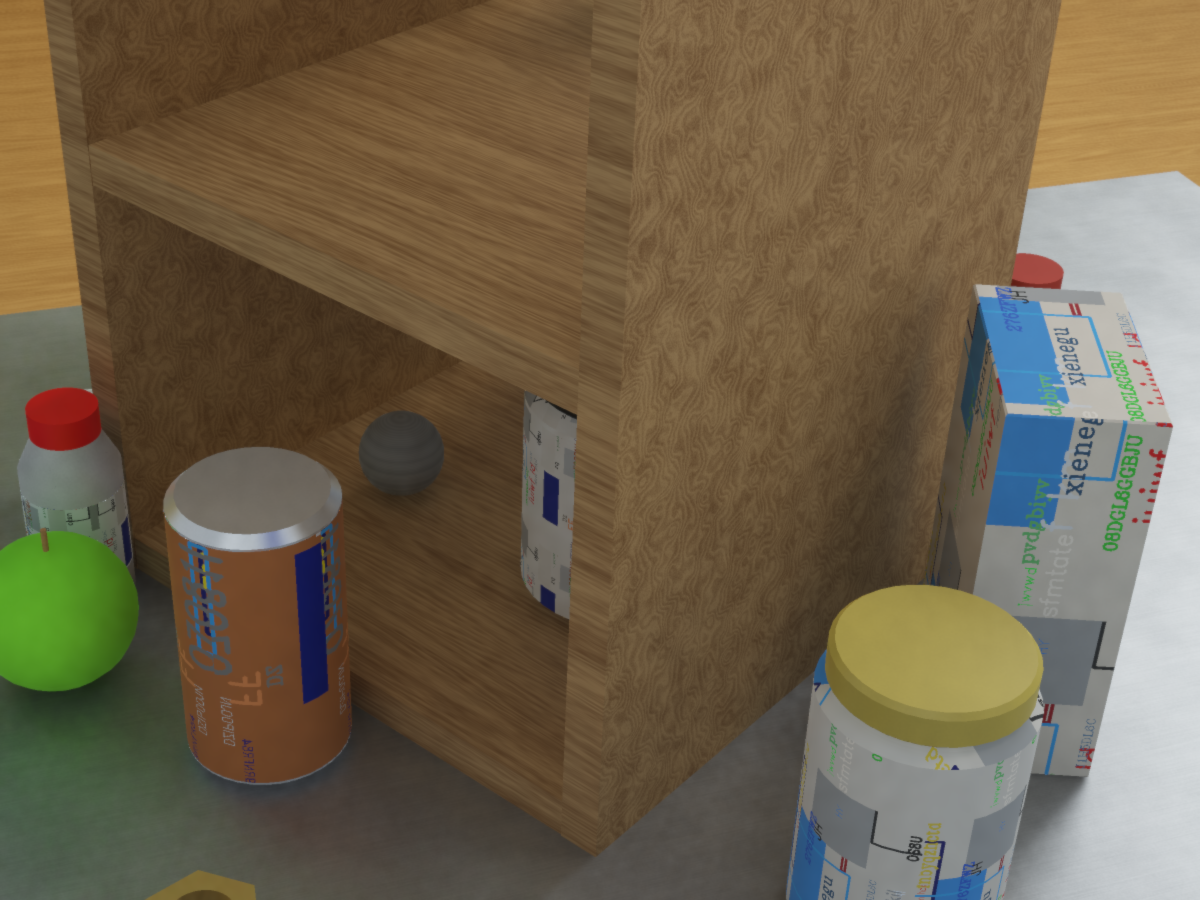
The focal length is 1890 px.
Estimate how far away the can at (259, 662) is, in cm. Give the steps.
Real size ≈ 13.3 cm
Opposite edges: (250, 447), (265, 784)
Size in the image = √((265 - 250)² + (784 - 447)²) = 337 px
Depth = focal length · real size / size in the image = 1890 · 13.3 / 337 = 74.6 cm
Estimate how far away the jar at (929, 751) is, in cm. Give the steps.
Real size ≈ 7.5 cm
Opposite edges: (806, 735), (1031, 765)
Size in the image = √((1031 - 806)² + (765 - 735)²) = 227 px
Depth = focal length · real size / size in the image = 1890 · 7.5 / 227 = 62.4 cm
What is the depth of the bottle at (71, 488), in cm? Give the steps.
Real size ≈ 4.3 cm
Opposite edges: (21, 494), (124, 482)
Size in the image = √((124 - 21)² + (494 - 482)²) = 104 px
Depth = focal length · real size / size in the image = 1890 · 4.3 / 104 = 78.1 cm
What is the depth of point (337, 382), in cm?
92.4
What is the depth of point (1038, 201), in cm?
123.2
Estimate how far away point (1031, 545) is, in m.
0.709
